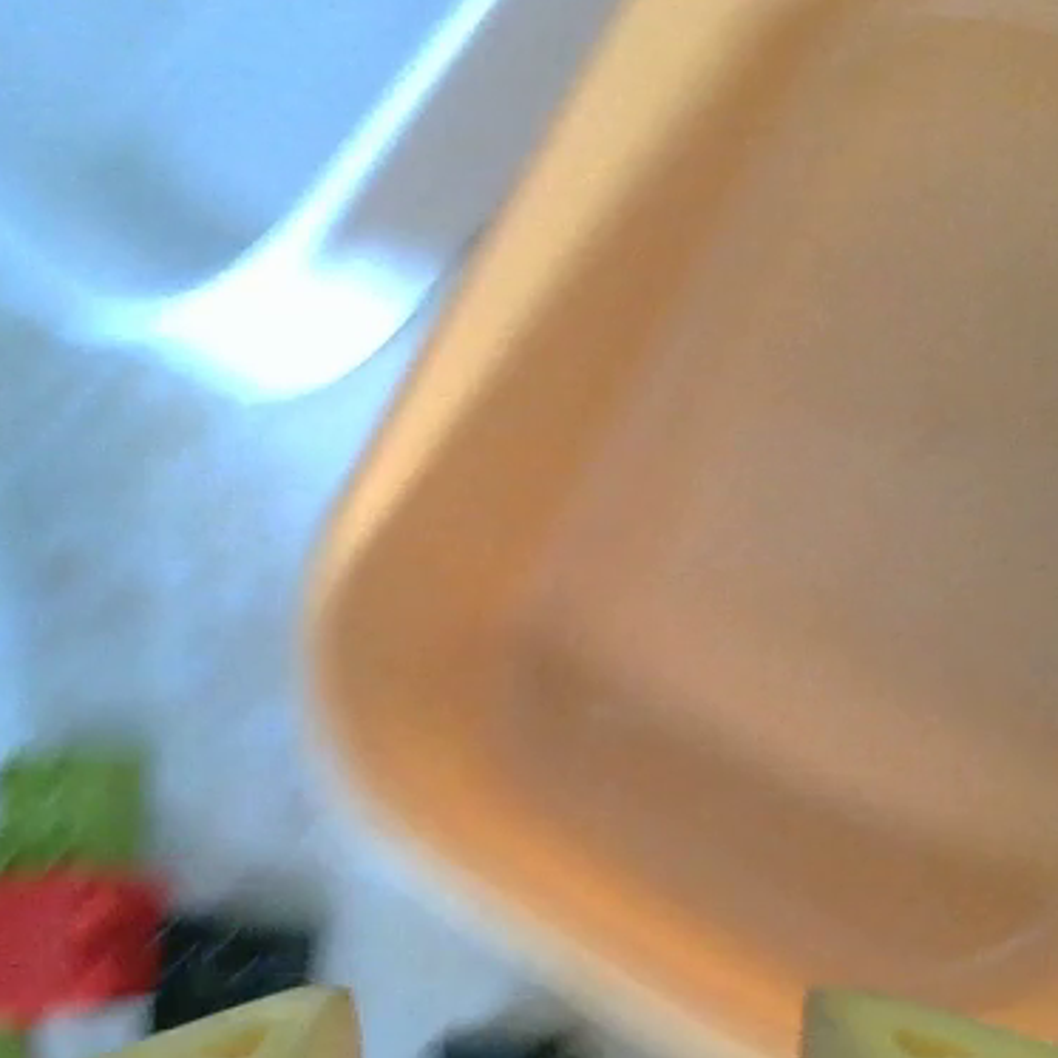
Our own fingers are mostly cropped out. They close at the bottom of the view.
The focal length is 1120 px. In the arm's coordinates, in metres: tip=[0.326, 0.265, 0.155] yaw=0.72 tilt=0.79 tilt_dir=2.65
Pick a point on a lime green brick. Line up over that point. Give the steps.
Lime green brick: at (69, 806)
Going straight down, the gripper lands at: (818, 983)
Error right in the image ≈ -0.175 m
Error up in the image ≈ 0.039 m
Image right, in the arm's axes = (cos(yaw), sin(yaw)) = (cos(0.72), sin(0.72)) = (0.752, 0.659)
Image up, in the arm's axes = (-sin(yaw), cos(yaw)) = (-0.659, 0.752)
Move = error right * image right + error up * image up = -0.175 * (0.752, 0.659) + 0.039 * (-0.659, 0.752) = (-0.157, -0.086) m
Goal = tip + move = (0.326, 0.265) + (-0.157, -0.086) = (0.169, 0.179) m
Distance to move = sqrt((-0.157)^2 + (-0.086)^2) = 0.179 m
Lined up already (within 0.02 m)? 0.179 >= 0.02, so no
